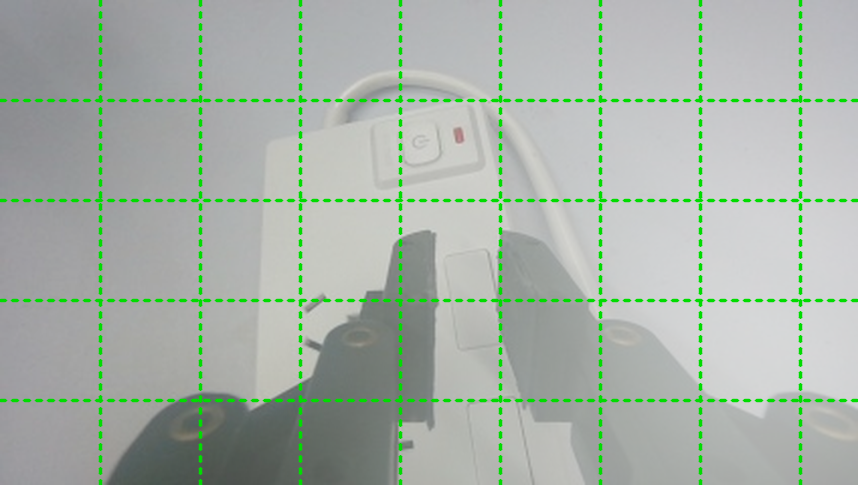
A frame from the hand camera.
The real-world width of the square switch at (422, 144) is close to 0.012 metres.
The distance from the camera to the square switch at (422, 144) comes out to 0.154 metres.
